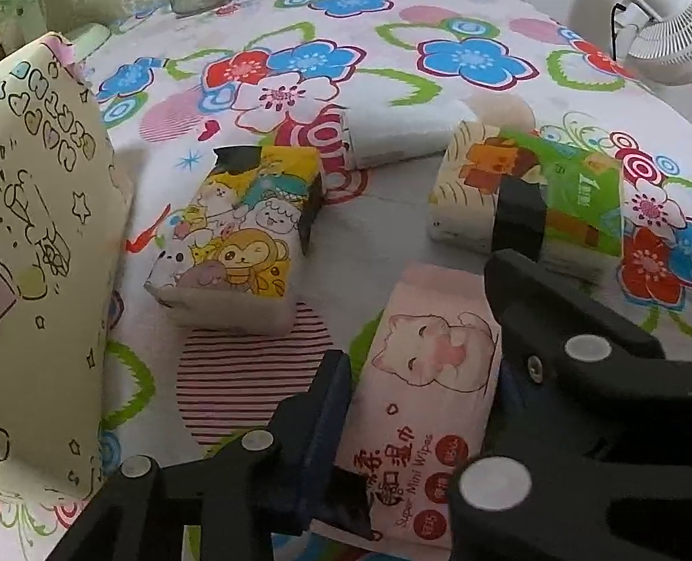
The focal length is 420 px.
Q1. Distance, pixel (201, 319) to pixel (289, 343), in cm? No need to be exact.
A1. ~3 cm

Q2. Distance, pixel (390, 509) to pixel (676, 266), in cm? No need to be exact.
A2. ~14 cm

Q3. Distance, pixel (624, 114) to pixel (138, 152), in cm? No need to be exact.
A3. ~29 cm

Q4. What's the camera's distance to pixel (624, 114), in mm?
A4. Its depth is about 194 mm.

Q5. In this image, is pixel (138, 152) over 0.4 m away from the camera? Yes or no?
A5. no

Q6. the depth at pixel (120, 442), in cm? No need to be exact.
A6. 12 cm or so.

